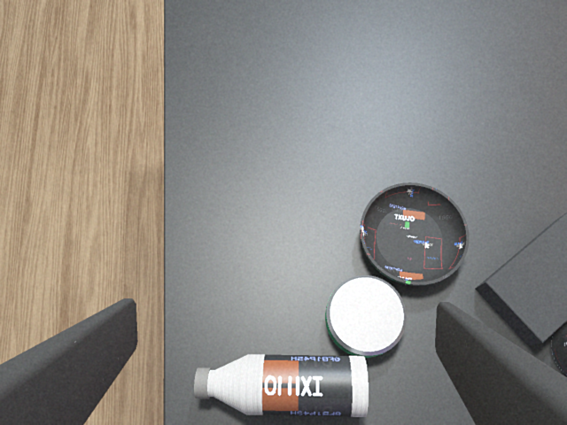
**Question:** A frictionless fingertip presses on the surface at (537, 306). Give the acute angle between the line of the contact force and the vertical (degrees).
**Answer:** 0°

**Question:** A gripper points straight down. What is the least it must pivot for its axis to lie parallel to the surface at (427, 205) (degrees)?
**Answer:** 56°

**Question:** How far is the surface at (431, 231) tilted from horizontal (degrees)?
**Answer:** 0°

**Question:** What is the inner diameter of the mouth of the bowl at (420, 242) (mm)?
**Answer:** 115 mm

